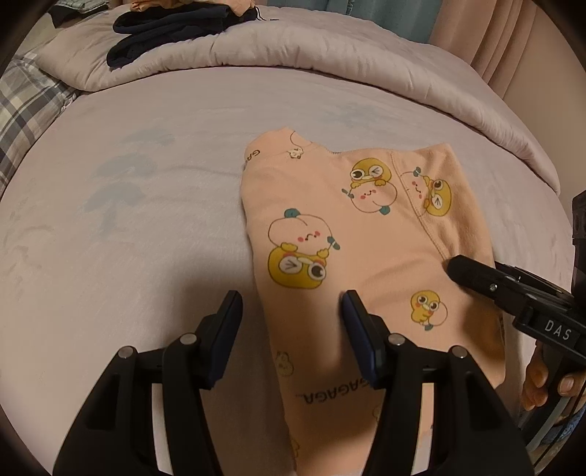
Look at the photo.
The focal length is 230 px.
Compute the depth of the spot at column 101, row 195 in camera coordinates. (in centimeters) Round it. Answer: 15
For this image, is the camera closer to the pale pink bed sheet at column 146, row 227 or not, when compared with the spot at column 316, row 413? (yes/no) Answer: no
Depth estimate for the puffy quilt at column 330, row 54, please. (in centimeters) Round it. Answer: 27
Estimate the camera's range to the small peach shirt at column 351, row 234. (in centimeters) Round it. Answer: 14
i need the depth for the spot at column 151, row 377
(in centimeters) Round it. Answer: 6
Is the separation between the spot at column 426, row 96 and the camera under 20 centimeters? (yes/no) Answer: no
